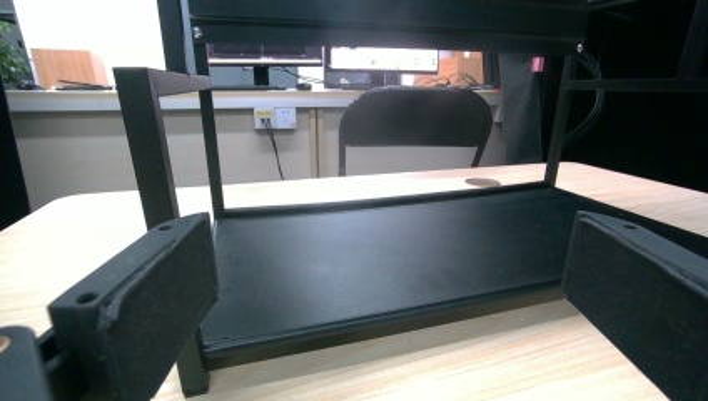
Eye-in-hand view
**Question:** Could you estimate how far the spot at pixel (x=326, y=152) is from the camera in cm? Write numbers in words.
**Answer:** one hundred sixty-four centimetres

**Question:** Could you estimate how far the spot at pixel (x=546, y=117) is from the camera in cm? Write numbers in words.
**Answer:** one hundred fifty-one centimetres

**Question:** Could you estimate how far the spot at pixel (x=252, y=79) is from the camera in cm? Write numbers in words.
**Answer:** one hundred eighty-six centimetres

